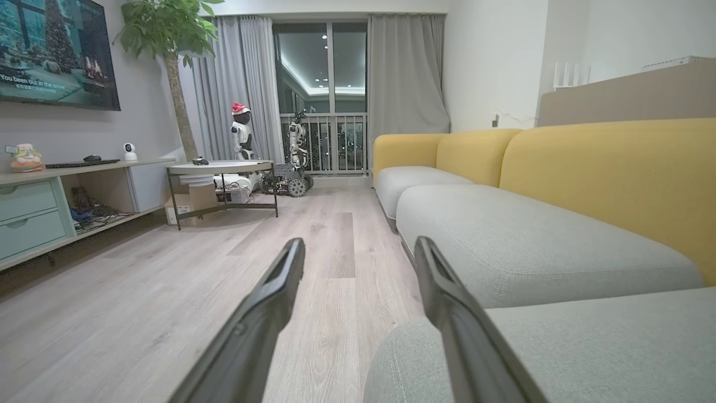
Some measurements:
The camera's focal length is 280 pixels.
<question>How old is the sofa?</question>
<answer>The photo can't show how old the sofa is.</answer>
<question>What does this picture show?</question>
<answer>It shows a living room seen from behind two dark gripper jaws, with a sofa on the right, a TV and cabinet on the left, and robots near a curtained glass door at the back.</answer>
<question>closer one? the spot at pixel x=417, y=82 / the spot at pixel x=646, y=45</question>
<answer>spot at pixel x=646, y=45</answer>
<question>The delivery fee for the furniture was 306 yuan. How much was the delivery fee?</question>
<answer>306 yuan</answer>
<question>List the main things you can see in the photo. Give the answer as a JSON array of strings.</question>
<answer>["sofa", "television", "potted tree", "curtains", "coffee table", "TV cabinet", "humanoid robot", "wheeled robot", "glass door", "railing", "gripper jaws"]</answer>
